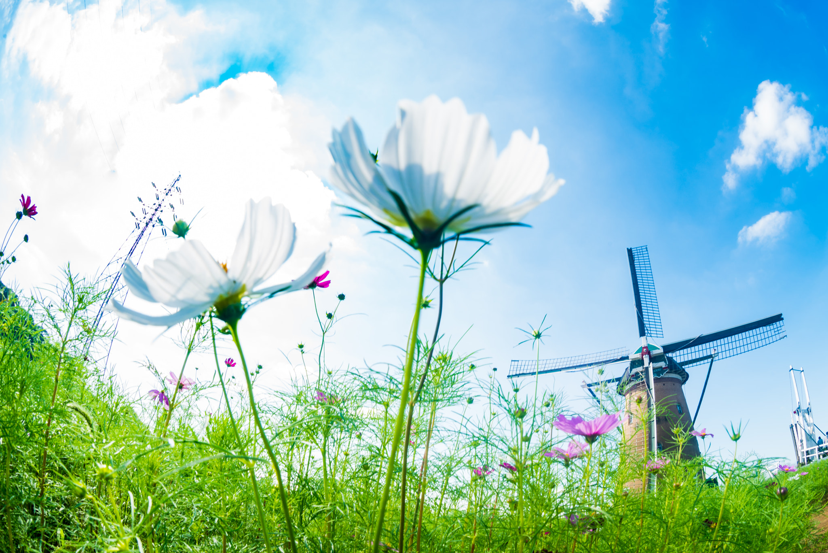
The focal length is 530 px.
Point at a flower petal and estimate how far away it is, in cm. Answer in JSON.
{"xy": [438, 158], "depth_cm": 17.3}
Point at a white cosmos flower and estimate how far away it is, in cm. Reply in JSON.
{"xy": [441, 171], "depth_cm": 17.3}
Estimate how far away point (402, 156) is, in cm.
17.3
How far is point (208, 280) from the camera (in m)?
0.182
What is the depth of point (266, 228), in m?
0.192
